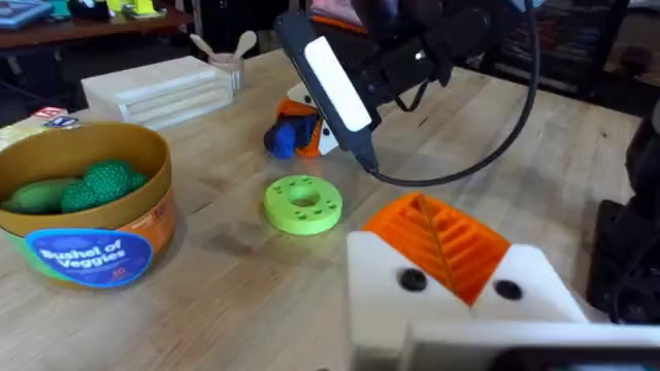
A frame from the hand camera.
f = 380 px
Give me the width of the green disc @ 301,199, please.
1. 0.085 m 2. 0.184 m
1.
